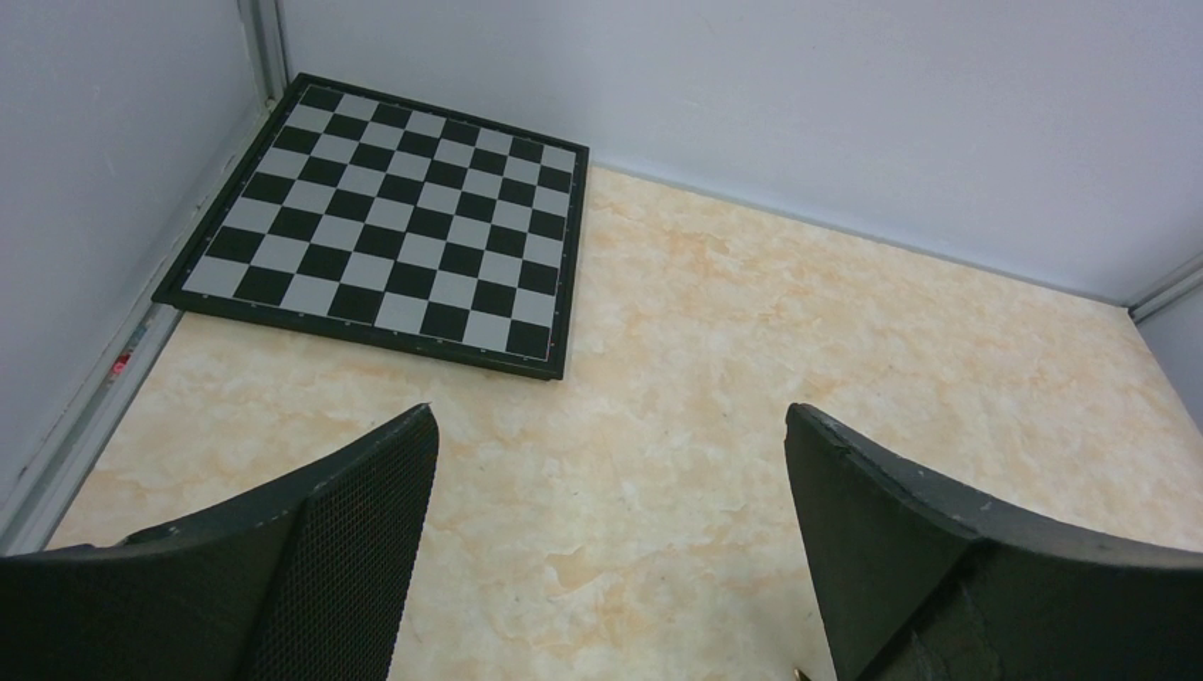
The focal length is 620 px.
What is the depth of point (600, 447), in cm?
50.8
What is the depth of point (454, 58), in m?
0.64
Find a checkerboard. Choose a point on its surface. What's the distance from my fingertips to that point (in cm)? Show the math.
Where the fingertips would meet: at (611, 420), depth ≈ 14.9 cm
Checkerboard: at (386, 237), depth ≈ 54.6 cm
Forward = object depth - fingertip depth = 54.6 - 14.9 = 39.7 cm
Right of the fingertips ≈ -20.1 cm
Down from the fingertips ≈ -11.1 cm
Total distance = √(forward² + right² + down²) = √(39.7² + (-20.1)² + (-11.1)²) = 45.9 cm
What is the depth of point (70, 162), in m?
0.39
